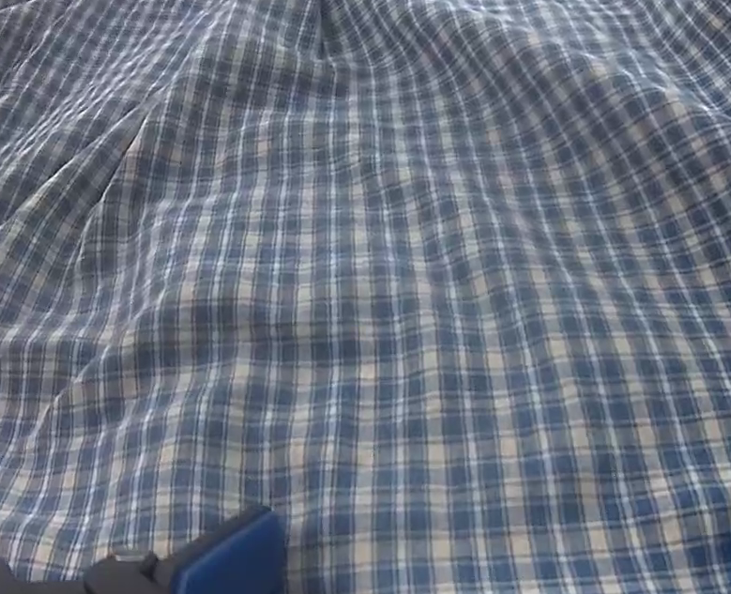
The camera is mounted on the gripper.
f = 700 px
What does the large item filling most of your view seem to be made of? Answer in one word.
Fabric
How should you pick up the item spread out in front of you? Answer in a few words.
Pinch a raised fold and lift gently.
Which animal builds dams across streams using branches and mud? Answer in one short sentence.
Beavers build dams across streams.
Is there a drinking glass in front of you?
No, there is no drinking glass in view.
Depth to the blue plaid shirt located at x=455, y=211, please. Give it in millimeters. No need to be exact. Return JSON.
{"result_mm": 223}
